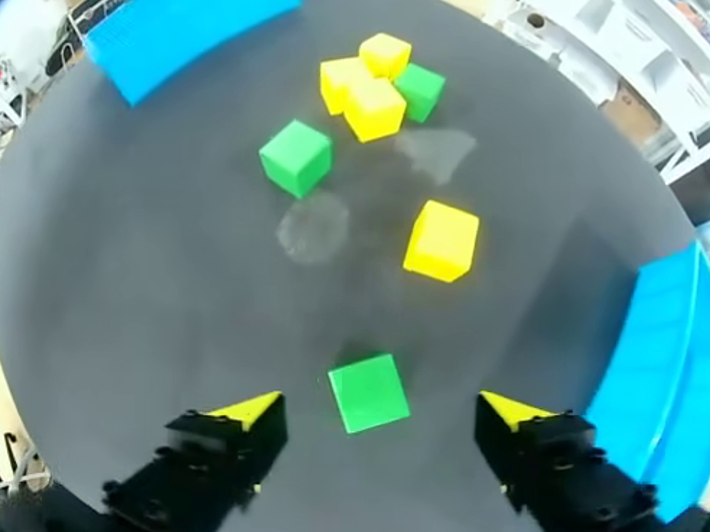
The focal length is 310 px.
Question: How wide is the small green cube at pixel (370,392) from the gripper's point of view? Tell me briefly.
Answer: Somewhere near 2.9 centimeters.

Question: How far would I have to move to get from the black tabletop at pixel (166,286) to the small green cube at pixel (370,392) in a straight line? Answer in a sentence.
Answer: That's roughly 13.9 centimeters.

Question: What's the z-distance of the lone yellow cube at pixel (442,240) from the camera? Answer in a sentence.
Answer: It's roughly 14.9 centimeters from the lens.

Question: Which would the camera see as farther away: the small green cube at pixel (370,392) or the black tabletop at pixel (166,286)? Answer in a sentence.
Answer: I'd go with the black tabletop.

